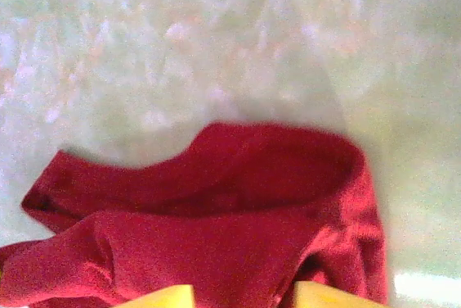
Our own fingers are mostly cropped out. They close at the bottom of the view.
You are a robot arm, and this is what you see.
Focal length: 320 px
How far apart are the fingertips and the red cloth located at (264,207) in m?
0.053
